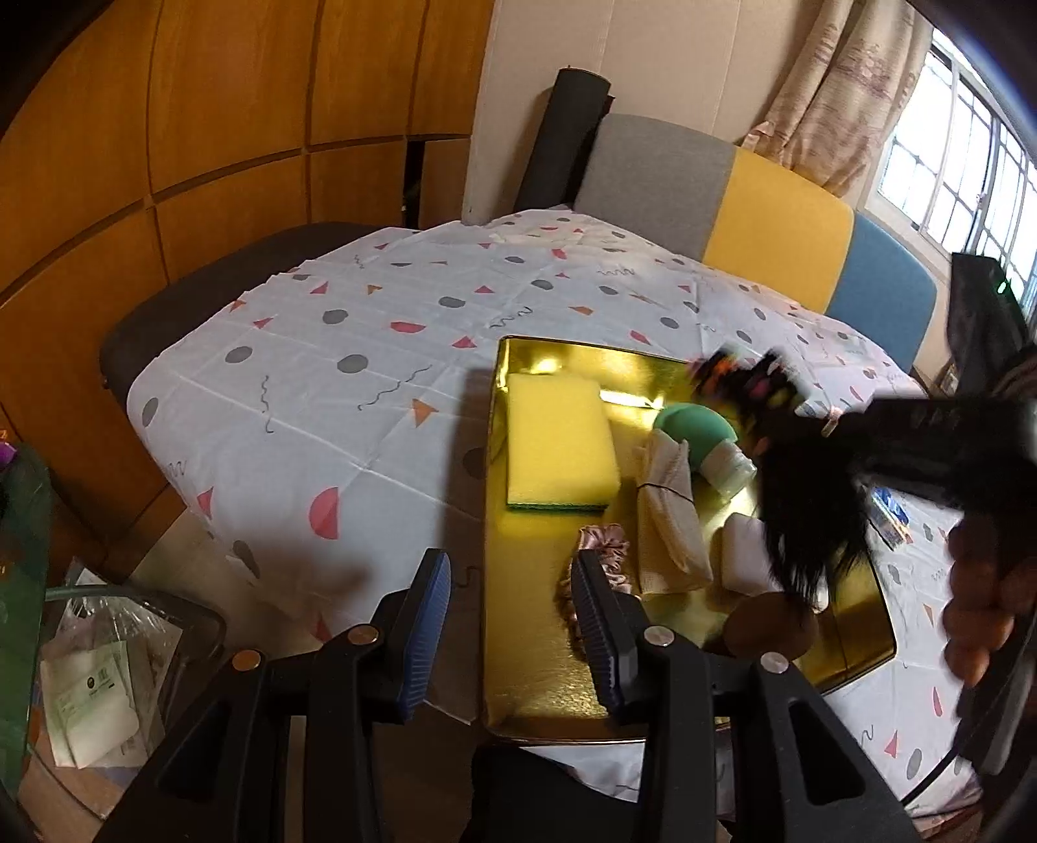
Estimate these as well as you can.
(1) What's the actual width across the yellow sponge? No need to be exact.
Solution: around 3 inches
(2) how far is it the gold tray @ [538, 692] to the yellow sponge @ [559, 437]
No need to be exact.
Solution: around 6 inches
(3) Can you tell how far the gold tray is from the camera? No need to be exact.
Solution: around 7 inches
